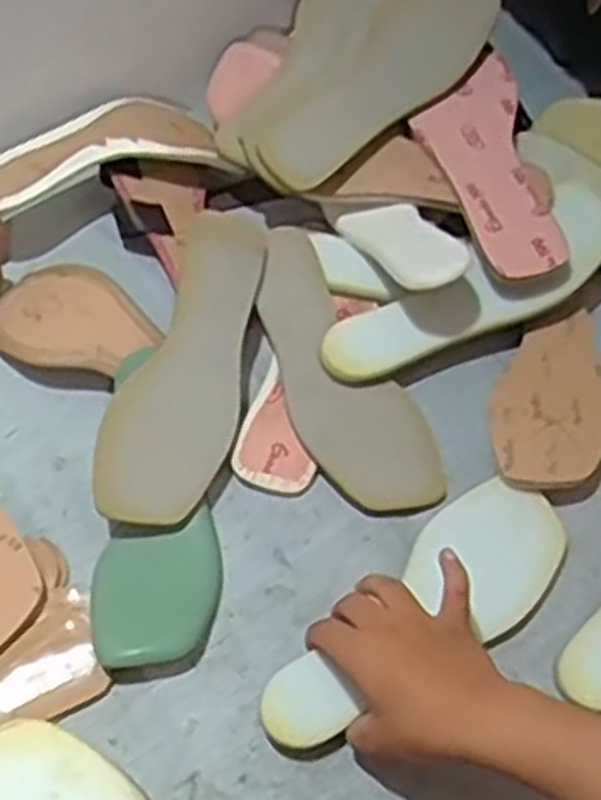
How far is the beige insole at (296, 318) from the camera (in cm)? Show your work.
Opposite edges: (268, 231), (442, 500)
Actual span: about 23.3 cm
Span in the image = sqrt((442 - 268)^2 + (500 - 231)^2) = 320 px
Focal length: about 980 px
Depth = focal length * actual span / span in the image = 980 * 23.3 / 320 = 71.4 cm
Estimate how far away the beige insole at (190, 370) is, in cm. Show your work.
Opposite edges: (258, 214), (122, 523)
Actual span: about 24.0 cm
Span in the image = sqrt((258 - 122)^2 + (523 - 214)^2) = 338 px
Depth = focal length * actual span / span in the image = 980 * 24.0 / 338 = 69.6 cm
